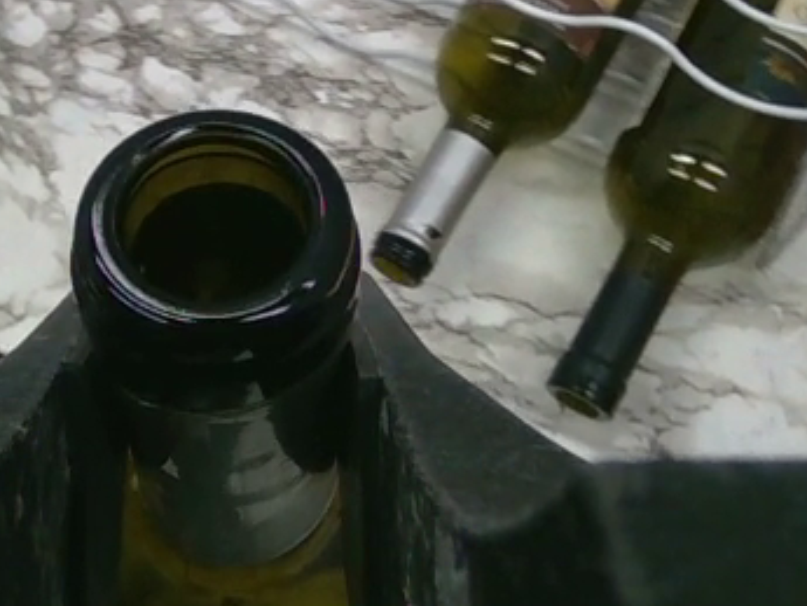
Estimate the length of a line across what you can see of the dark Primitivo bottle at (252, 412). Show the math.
Actual span ~ 2.6 cm
Endpoints: (113, 412), (347, 412)
Span in the image = 347 - 113 = 234 px
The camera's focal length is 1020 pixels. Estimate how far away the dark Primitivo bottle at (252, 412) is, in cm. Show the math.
Distance from the camera = focal length * actual span / span in the image = 1020 * 2.6 / 234 = 11.3 cm
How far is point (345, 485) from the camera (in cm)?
14.1
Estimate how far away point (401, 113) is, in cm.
52.3
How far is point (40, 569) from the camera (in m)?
0.09
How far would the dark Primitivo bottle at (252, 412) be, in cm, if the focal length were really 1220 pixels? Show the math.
Distance from the camera = focal length * actual span / span in the image = 1220 * 2.6 / 234 = 13.6 cm
